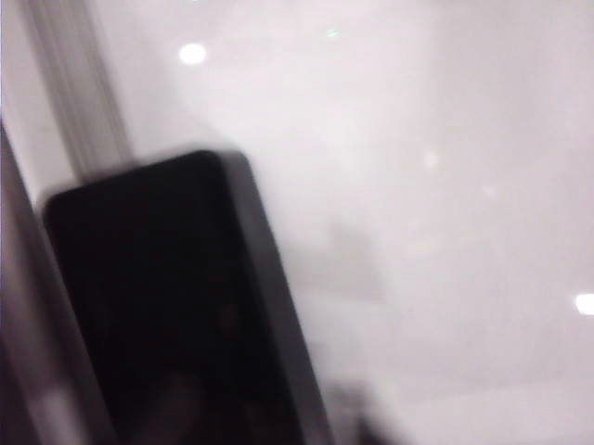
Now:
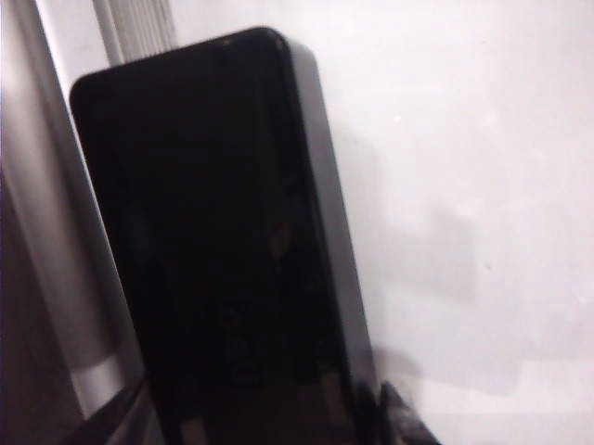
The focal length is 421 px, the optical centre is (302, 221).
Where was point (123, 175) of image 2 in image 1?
[82, 258]
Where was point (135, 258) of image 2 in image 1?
[95, 330]
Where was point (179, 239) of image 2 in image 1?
[135, 309]
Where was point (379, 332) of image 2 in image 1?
[324, 372]
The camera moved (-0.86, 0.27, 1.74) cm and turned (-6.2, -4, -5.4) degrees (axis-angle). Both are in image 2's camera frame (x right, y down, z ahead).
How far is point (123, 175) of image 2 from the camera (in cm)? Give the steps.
Same point in image 1: (82, 258)
Lens distortion: small
With the camera's turn undone = (82, 258) rotated by (6.2, 4, 5.4) degrees = (118, 193)
Parallax in y = 193 - 175 = 18 px
Pixels from centre = 193 - 221 = -28 px
Depth = (focal length * move down - pixels from centre * move ahead) / parallax = (421 * 0.27 - (-28) * 1.74) / 18 = (113.67 - (-48.72)) / 18 = 162.39 / 18 = 9.0 cm
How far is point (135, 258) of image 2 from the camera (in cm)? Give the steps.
Same point in image 1: (95, 330)
Lens distortion: small
With the camera's turn undone = (95, 330) rotated by (6.2, 4, 5.4) degrees = (127, 263)
Parallax in x = 127 - 135 = -8 px, too small to triangulate
Estimated depth ≈ 9.7 cm
